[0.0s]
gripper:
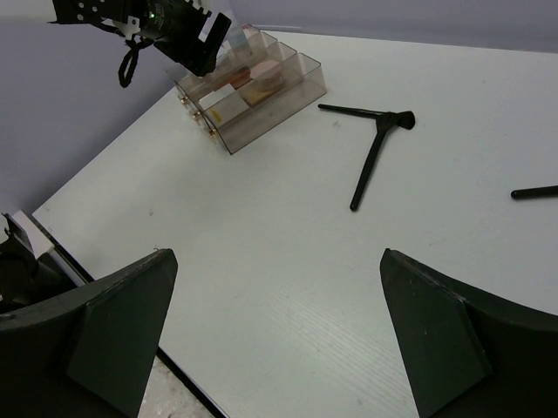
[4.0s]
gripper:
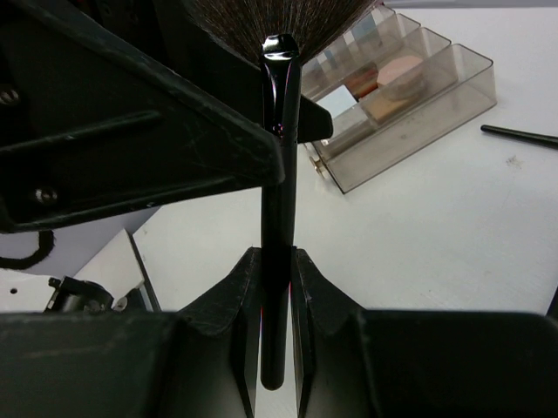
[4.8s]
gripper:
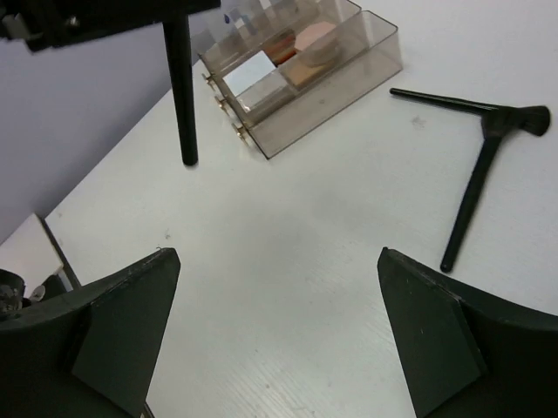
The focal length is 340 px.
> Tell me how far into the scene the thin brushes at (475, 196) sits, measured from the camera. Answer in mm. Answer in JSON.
{"value_mm": 325}
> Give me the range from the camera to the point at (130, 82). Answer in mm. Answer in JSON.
{"value_mm": 664}
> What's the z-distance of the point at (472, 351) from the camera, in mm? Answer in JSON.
{"value_mm": 76}
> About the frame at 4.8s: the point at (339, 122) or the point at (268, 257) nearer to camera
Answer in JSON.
{"value": "point at (268, 257)"}
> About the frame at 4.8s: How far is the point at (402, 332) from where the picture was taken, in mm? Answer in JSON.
{"value_mm": 119}
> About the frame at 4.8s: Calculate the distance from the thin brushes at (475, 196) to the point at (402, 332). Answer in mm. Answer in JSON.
{"value_mm": 258}
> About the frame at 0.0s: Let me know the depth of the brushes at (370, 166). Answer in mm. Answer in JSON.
{"value_mm": 499}
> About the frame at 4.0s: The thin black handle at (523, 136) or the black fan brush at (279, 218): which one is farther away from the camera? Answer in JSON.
{"value": "thin black handle"}
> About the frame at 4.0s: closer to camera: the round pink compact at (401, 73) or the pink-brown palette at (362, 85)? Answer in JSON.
{"value": "round pink compact"}
